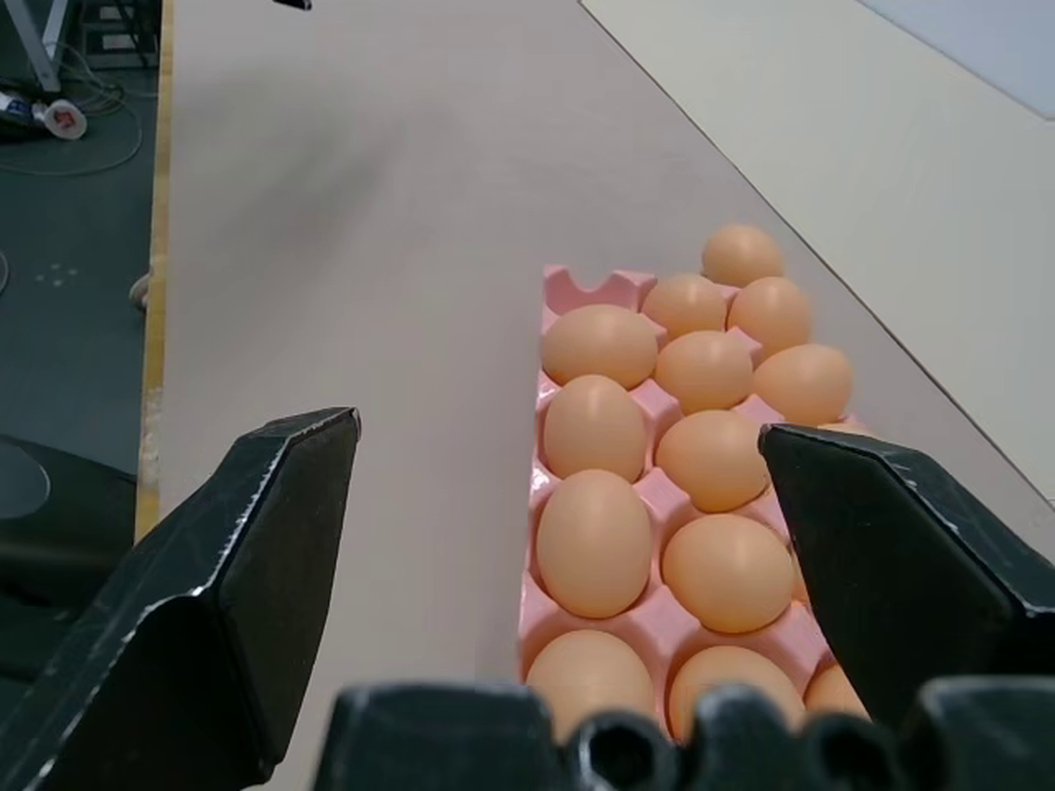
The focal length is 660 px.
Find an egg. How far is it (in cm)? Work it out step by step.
Position in the image: (595, 424)
Endpoints: (545, 425), (645, 429)
Span in the image = √((645 - 545)² + (429 - 425)²) = 100 px
Real span ≈ 3.7 cm
Distance from the camera = focal length · real span / span in the image = 660 · 3.7 / 100 = 24.4 cm
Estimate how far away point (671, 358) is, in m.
0.278
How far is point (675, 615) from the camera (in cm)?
20.4
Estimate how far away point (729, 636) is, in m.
0.204
